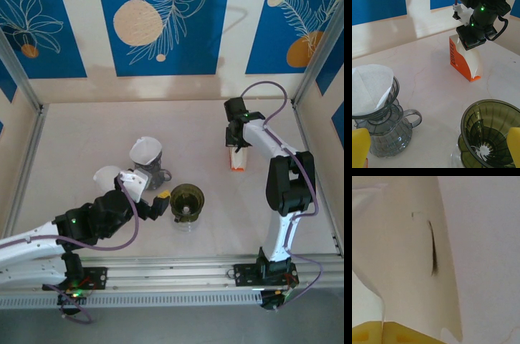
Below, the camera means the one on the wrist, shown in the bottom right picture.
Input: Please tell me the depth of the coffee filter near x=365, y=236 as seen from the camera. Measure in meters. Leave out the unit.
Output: 0.182
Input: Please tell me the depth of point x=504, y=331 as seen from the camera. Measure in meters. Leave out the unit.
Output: 0.223
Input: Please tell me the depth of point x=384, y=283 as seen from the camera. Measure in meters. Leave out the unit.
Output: 0.189
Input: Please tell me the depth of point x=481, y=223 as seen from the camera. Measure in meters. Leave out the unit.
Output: 0.210
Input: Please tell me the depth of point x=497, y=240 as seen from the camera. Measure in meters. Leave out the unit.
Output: 0.215
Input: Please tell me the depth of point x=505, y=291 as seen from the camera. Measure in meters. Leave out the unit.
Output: 0.221
